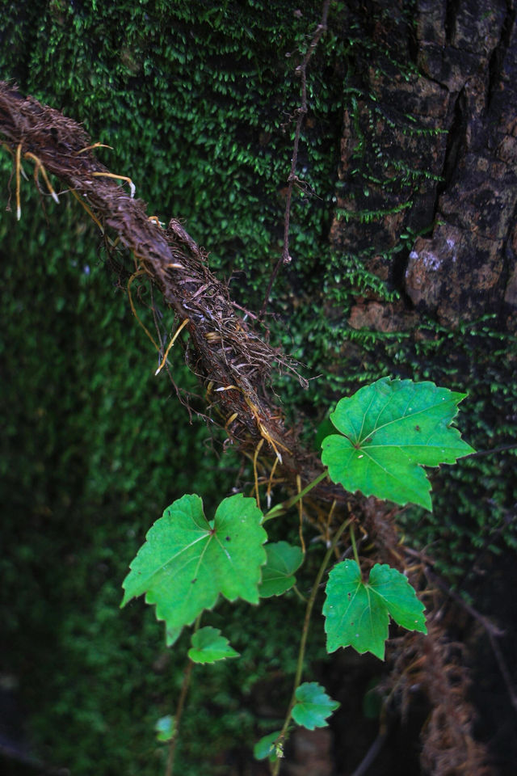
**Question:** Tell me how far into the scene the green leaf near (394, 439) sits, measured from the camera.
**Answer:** 20.4 cm

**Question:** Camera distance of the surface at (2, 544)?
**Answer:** 32.6 cm

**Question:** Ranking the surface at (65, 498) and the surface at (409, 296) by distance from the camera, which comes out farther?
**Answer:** the surface at (65, 498)

